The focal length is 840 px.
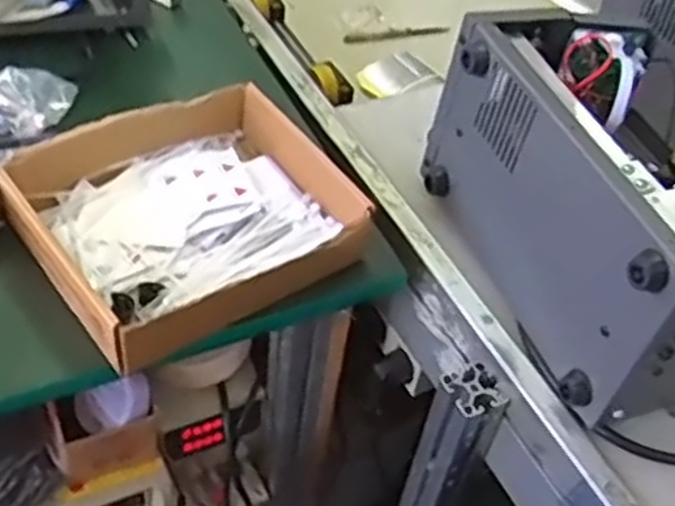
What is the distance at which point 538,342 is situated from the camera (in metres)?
0.619

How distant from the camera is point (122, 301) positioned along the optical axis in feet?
1.944

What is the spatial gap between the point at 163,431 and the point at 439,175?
13.69 inches

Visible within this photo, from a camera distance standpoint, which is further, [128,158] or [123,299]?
[128,158]

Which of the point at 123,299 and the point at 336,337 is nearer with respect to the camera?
the point at 123,299

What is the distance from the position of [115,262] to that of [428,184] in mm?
264

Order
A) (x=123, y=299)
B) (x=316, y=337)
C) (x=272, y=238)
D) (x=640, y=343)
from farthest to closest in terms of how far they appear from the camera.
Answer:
(x=316, y=337)
(x=272, y=238)
(x=123, y=299)
(x=640, y=343)

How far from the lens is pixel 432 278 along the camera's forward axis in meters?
0.679

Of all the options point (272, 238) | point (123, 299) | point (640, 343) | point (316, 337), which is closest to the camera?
point (640, 343)

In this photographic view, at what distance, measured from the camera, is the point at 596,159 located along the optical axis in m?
0.541

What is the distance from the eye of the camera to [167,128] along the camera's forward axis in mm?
710

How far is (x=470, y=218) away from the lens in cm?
68.5

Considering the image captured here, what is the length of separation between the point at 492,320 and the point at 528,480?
126mm

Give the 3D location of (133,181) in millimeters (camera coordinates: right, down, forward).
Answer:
(-160, -56, 680)

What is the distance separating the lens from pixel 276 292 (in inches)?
23.93

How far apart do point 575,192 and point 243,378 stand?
1.343ft

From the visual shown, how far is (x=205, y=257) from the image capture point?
647 millimetres

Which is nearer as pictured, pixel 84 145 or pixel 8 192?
pixel 8 192

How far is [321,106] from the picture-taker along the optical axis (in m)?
0.808

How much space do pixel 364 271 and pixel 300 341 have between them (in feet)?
0.321

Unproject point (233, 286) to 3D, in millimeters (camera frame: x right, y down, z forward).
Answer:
(-70, 23, 575)

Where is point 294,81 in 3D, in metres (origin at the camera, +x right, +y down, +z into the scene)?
(-0.041, -0.167, 0.838)

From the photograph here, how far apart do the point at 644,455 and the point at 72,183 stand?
472 millimetres
